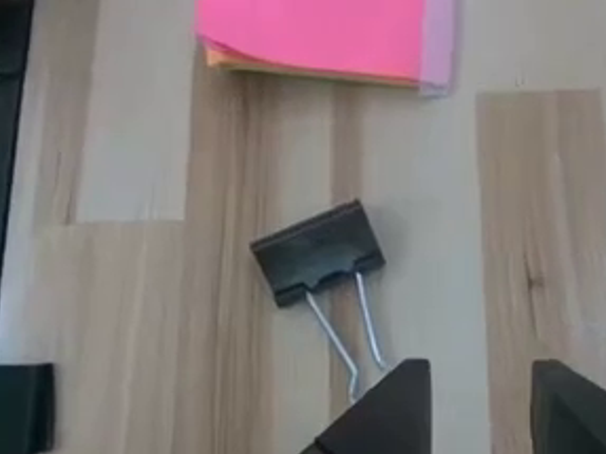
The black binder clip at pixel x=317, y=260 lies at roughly 7.6 inches from the camera.
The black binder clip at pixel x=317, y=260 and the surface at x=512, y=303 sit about 2.2 inches from each other.
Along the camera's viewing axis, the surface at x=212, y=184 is 8.4 inches out.
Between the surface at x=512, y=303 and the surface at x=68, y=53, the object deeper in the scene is the surface at x=68, y=53.
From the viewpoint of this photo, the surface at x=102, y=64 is 9.2 inches away.
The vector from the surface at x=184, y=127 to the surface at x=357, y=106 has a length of 2.1 inches.
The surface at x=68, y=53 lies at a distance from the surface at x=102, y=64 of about 0.5 inches.
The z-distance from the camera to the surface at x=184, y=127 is 8.7 inches.
